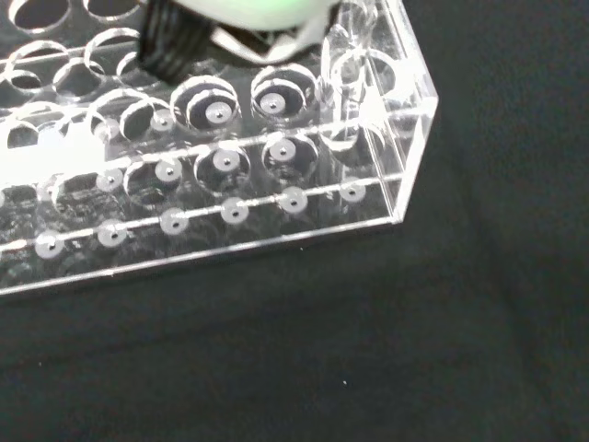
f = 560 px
If I drew a straight line from the surface at (28, 331) to the surface at (524, 145), how long would it be? Answer in a sentence.
The segment joining the surface at (28, 331) and the surface at (524, 145) has a length of 211 mm.
Estimate how far from the lens the surface at (463, 393) is. Answer in a sentence.
The distance from the camera to the surface at (463, 393) is 196 mm.
The surface at (520, 207) nearer to the lens than the surface at (41, 389)?
No
What's the depth to the surface at (524, 145)? Answer in a sentence.
The surface at (524, 145) lies at roughly 242 mm from the camera.
Judge whether the surface at (28, 331) lies more than 400 mm away from the camera.
No
Give me the depth of the surface at (419, 363). Use a full sentence.
The distance from the camera to the surface at (419, 363) comes out to 201 mm.
Give me the depth of the surface at (180, 272). Answer in a sentence.
In camera coordinates, the surface at (180, 272) has a depth of 217 mm.
Roughly how far is the surface at (520, 207) from the surface at (463, 393) in the actual scene? Answer in a sentence.
In the real scene, the surface at (520, 207) and the surface at (463, 393) are separated by 80 mm, point to point.
